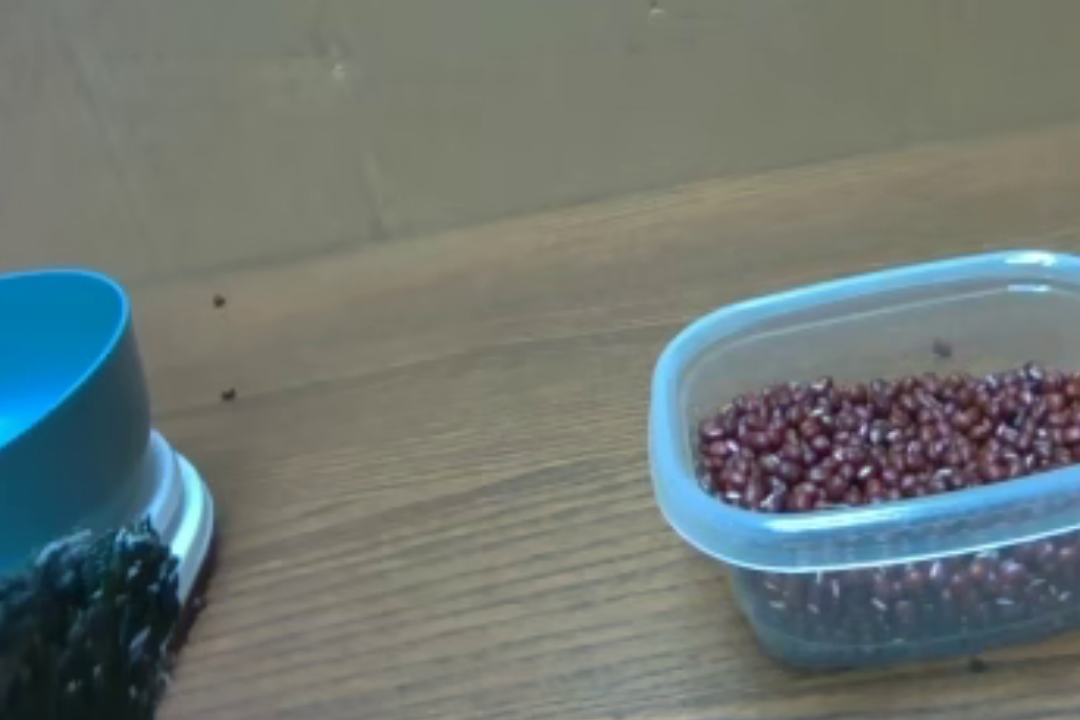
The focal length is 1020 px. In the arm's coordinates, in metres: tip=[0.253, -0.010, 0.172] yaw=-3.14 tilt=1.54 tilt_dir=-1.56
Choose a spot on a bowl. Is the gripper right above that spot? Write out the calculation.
Bowl: pixel (1053, 533)
Going straight down, the gripper lands: below the image
Offset right in the image: about 0.072 m
Offset up in the image: about 0.118 m
Image right, in the arm's axes = (cos(yaw), sin(yaw)) = (cos(-3.14), sin(-3.14)) = (-1.000, -0.002)
Image up, in the arm's axes = (-sin(yaw), cos(yaw)) = (0.002, -1.000)
Move = offset right * image right + offset up * image up = 0.072 * (-1.000, -0.002) + 0.118 * (0.002, -1.000) = (-0.072, -0.118) m
New position = tip + move = (0.253, -0.010) + (-0.072, -0.118) = (0.181, -0.128) m
Length of the move = sqrt((-0.072)^2 + (-0.118)^2) = 0.138 m
Lined up (within 0.02 m)? 0.138 >= 0.02, so no
